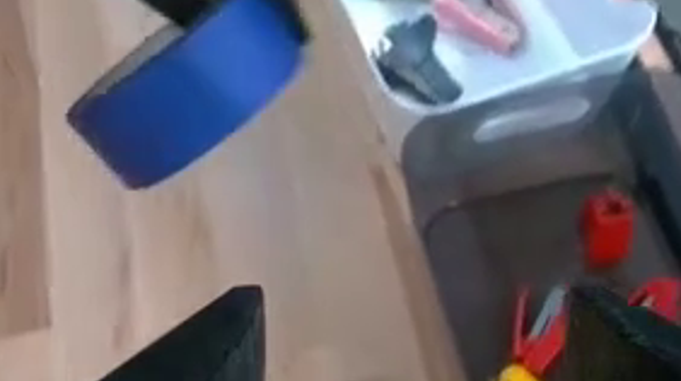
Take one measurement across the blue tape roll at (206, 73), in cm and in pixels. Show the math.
True size ≈ 5.7 cm
Edges: (103, 156), (282, 13)
Size in pixels = √((282 − 103)² + (156 − 13)²) = 229 px
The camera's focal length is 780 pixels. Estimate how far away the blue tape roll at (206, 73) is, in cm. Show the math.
Distance from the camera = focal length × true size ÷ size in pixels = 780 × 5.7 ÷ 229 = 19.4 cm
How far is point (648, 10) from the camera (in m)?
0.372
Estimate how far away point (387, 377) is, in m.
0.376
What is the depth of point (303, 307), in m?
0.395
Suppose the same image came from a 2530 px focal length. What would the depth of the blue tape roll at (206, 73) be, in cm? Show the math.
Distance from the camera = focal length × true size ÷ size in pixels = 2530 × 5.7 ÷ 229 = 63.0 cm
